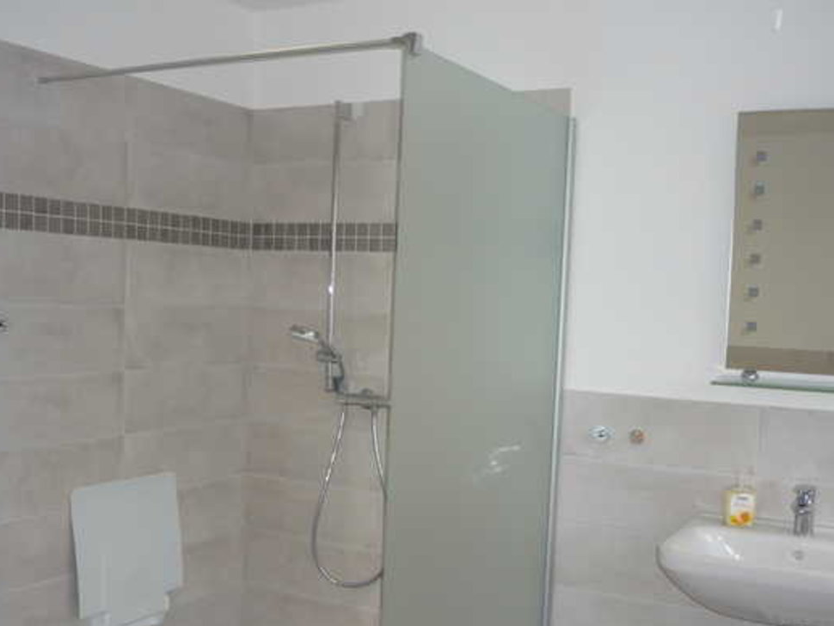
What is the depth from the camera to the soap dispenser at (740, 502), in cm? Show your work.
Opposite edges: (741, 471), (741, 527)
True size across the view ~ 15.2 cm
Size in pixels = 527 - 471 = 56 px
Focal length ~ 980 px
Depth = focal length * true size / size in pixels = 980 * 15.2 / 56 = 266.0 cm
